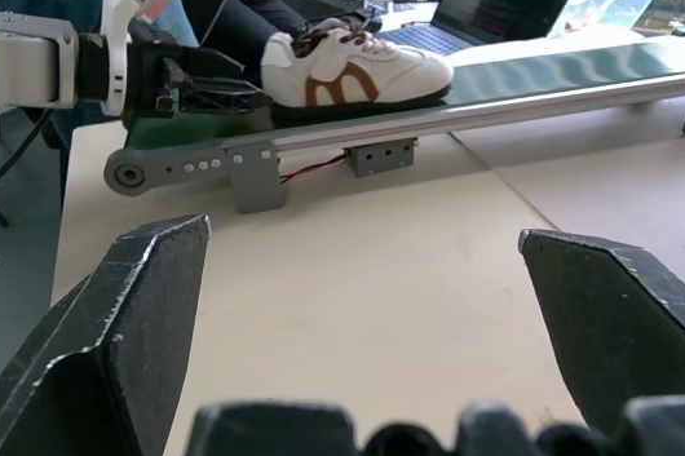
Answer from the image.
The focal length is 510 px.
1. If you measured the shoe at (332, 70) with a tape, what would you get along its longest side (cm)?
14.8
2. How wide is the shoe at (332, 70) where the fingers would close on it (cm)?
6.7
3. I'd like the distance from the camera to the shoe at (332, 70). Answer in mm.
395
